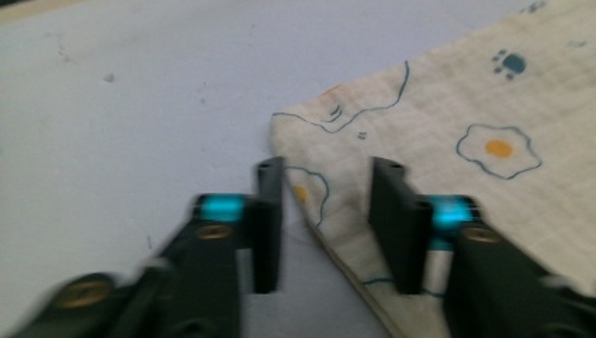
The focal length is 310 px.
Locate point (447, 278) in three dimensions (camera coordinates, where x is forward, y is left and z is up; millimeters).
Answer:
(69, -34, -25)

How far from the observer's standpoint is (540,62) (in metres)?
0.15

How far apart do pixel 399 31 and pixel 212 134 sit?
0.12 metres

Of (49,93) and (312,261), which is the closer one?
(312,261)

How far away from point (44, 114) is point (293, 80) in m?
0.13

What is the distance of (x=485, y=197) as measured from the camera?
11.4cm

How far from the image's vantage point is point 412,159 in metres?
0.12

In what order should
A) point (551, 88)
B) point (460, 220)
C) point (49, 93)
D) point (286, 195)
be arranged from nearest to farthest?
point (460, 220) → point (286, 195) → point (551, 88) → point (49, 93)

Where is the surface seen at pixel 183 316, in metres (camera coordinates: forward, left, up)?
(0.047, 0.018, -0.023)

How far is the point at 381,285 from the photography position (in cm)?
9.6

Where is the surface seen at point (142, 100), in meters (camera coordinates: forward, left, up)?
(0.154, 0.079, 0.034)

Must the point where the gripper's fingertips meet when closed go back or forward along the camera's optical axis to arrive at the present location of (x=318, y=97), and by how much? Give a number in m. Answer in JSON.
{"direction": "forward", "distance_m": 0.033}

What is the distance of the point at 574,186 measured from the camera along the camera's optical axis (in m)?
0.11

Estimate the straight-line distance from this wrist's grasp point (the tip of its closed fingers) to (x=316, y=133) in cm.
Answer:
3.2

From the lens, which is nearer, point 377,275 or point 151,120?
point 377,275

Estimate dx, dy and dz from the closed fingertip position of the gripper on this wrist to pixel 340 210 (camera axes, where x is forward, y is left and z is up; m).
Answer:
(0.001, -0.006, -0.008)

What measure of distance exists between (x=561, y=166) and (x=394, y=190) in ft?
0.29

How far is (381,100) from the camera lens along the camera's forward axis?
0.14 metres

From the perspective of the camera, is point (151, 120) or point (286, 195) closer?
point (286, 195)

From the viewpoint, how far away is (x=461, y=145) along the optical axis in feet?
0.42

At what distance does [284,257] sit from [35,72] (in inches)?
7.05

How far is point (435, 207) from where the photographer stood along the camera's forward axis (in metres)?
0.07

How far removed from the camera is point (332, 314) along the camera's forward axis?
9.6cm

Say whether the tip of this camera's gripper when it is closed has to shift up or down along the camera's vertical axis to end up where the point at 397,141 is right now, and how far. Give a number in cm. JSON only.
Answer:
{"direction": "up", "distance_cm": 1.9}

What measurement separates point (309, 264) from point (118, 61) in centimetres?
15.6

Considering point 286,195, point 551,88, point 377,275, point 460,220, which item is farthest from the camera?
point 551,88

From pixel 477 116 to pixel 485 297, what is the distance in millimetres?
103
